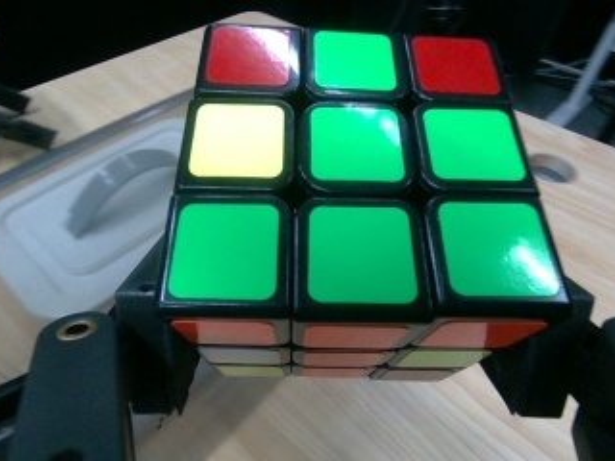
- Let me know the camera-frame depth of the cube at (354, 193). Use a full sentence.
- Looking through the camera, the cube at (354, 193) is about 5.8 centimetres away.
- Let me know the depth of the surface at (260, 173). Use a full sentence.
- Looking through the camera, the surface at (260, 173) is about 5.8 centimetres away.
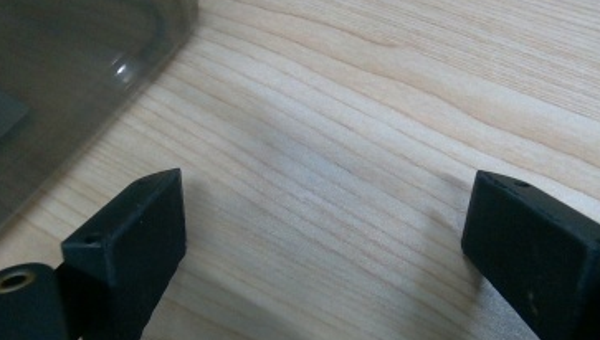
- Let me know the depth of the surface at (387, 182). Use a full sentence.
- Looking through the camera, the surface at (387, 182) is about 11.1 centimetres away.
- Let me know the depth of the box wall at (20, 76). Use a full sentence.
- Looking through the camera, the box wall at (20, 76) is about 12.8 centimetres away.
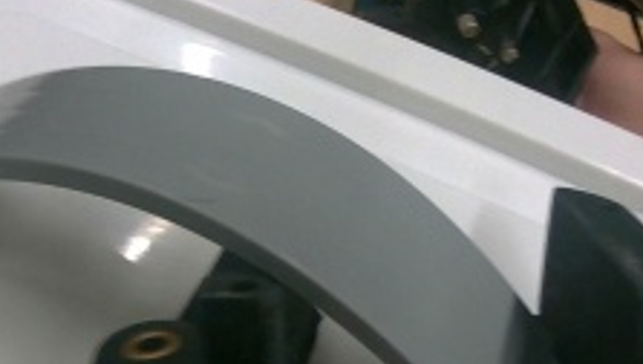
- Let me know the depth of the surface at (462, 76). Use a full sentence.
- Looking through the camera, the surface at (462, 76) is about 15.3 centimetres away.
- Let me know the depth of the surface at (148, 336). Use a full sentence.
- Looking through the camera, the surface at (148, 336) is about 6.6 centimetres away.
